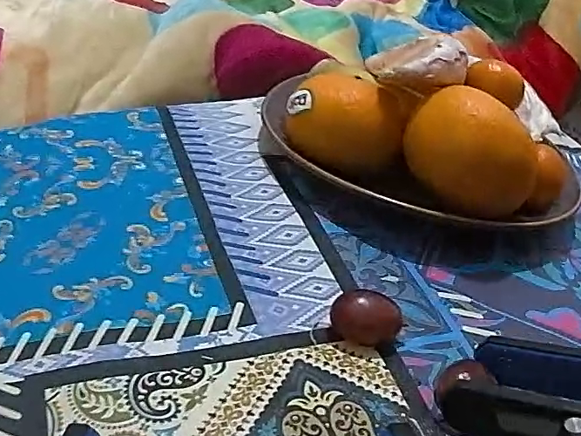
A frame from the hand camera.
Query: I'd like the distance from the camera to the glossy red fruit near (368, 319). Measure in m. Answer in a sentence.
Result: The glossy red fruit near (368, 319) sits about 0.186 meters away.
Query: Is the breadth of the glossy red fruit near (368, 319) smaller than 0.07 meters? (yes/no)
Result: yes
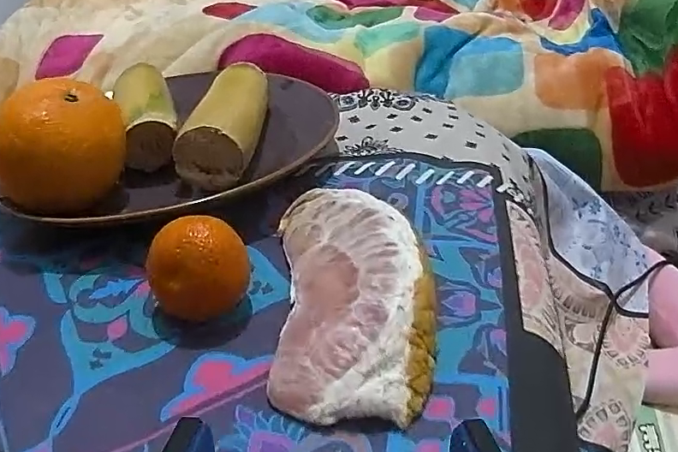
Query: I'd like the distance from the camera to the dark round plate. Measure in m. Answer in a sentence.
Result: The dark round plate sits about 0.280 meters away.
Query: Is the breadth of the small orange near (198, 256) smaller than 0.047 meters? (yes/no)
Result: yes
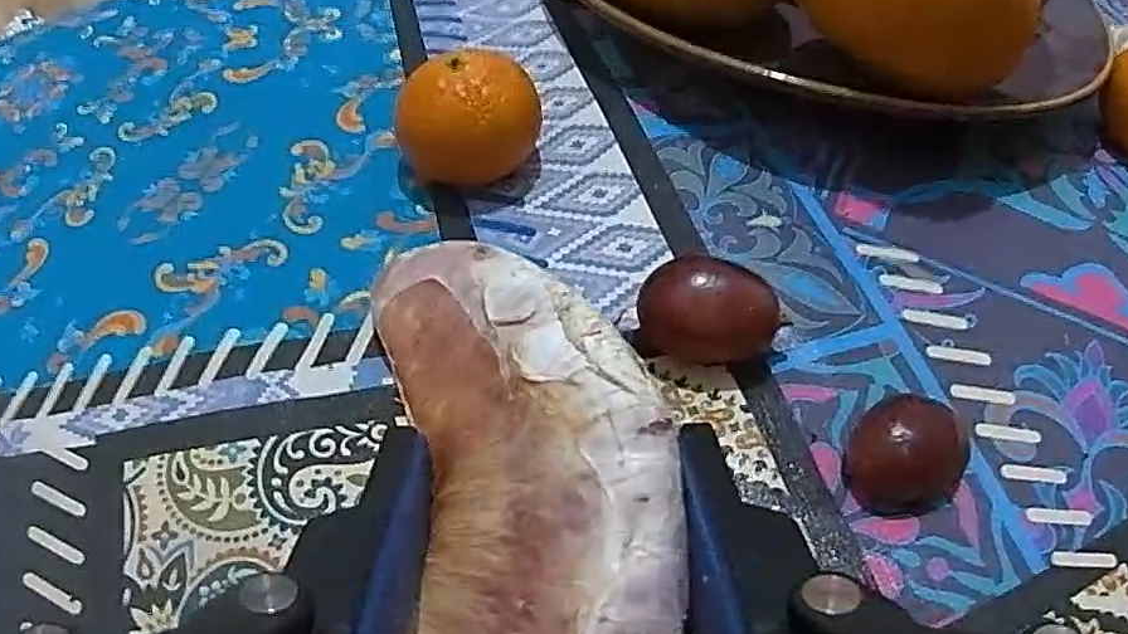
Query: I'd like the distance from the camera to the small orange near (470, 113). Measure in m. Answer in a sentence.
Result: The small orange near (470, 113) sits about 0.166 meters away.
